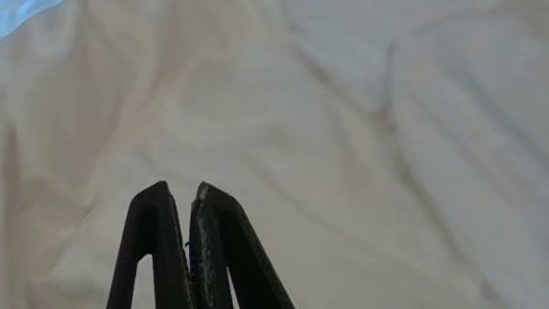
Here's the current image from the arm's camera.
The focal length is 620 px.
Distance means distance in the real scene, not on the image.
The direct distance between the spot at pixel 172,106 and the spot at pixel 16,265 works out to 18 centimetres.
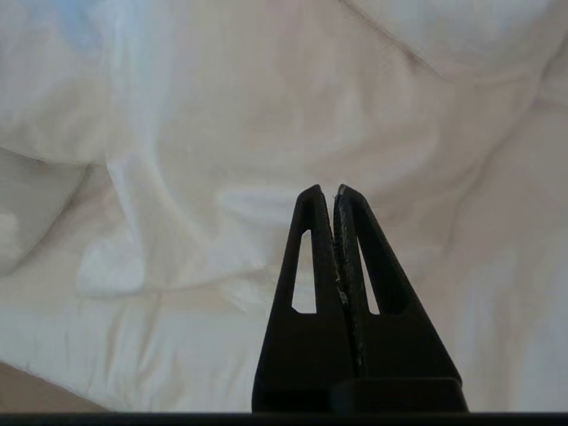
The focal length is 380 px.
The direct distance between the spot at pixel 410,74 and the spot at pixel 472,193 works out to 9 centimetres.
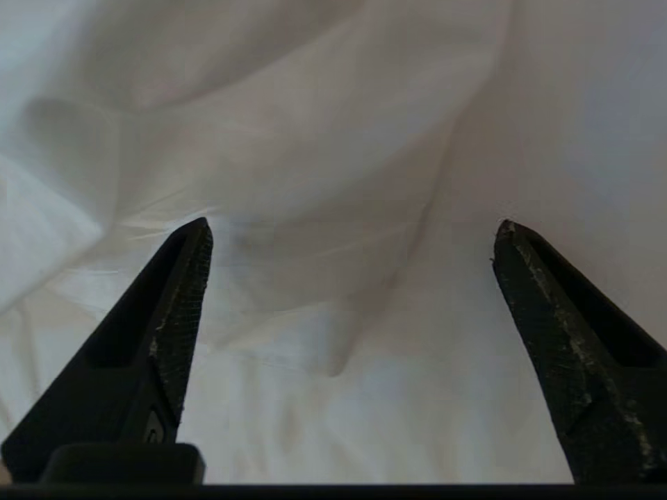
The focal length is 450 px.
The direct distance between the spot at pixel 279,242 and the spot at pixel 332,343 works out to 4 centimetres.
